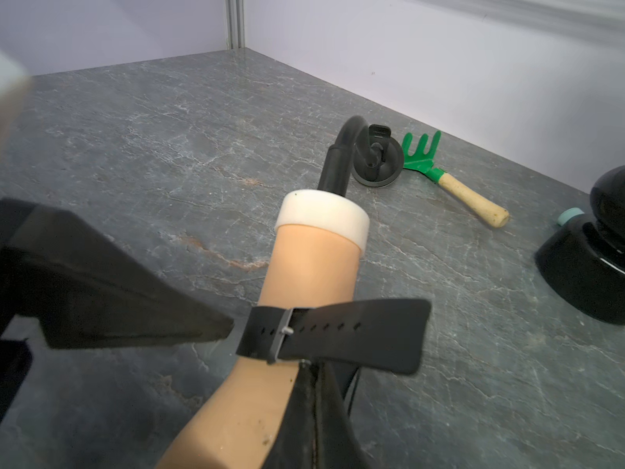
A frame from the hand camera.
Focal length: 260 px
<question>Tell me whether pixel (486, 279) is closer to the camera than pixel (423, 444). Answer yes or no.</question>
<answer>No</answer>
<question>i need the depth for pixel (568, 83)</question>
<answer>Approximately 371mm</answer>
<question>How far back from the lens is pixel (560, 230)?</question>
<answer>Approximately 263mm</answer>
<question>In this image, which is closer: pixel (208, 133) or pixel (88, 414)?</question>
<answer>Pixel (88, 414)</answer>
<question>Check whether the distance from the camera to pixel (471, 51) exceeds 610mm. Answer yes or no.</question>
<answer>No</answer>
